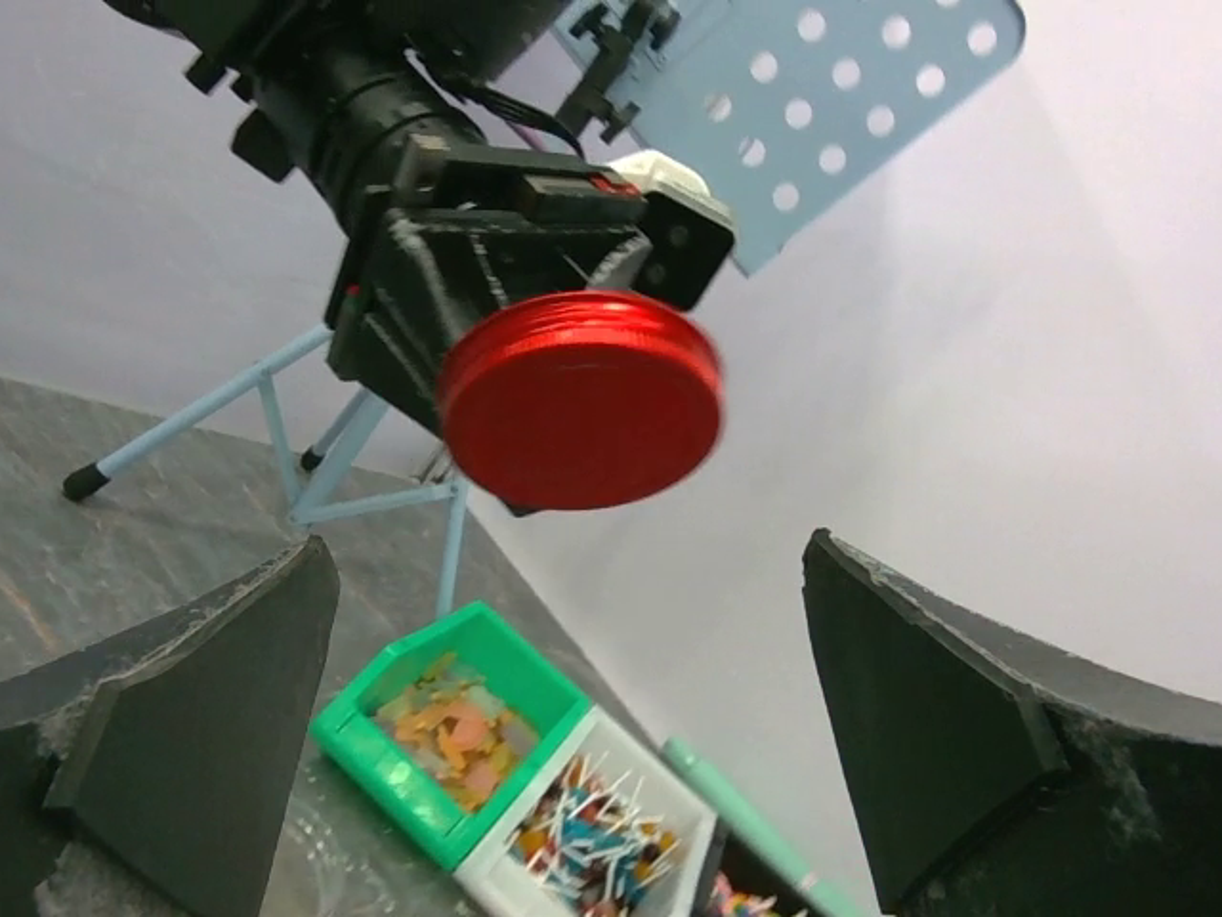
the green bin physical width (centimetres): 11.9
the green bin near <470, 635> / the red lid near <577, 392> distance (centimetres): 49.7
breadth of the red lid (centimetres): 5.9
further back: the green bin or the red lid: green bin
